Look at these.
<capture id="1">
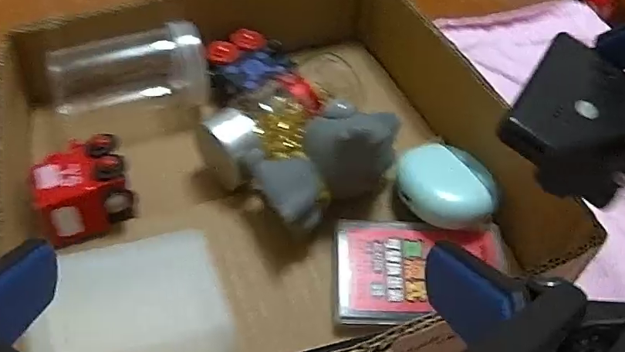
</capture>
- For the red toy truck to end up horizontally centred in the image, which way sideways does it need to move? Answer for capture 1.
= right
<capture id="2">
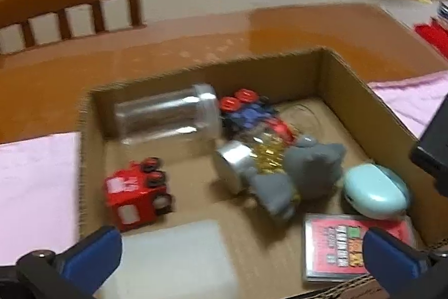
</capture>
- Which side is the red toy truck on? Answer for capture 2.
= left
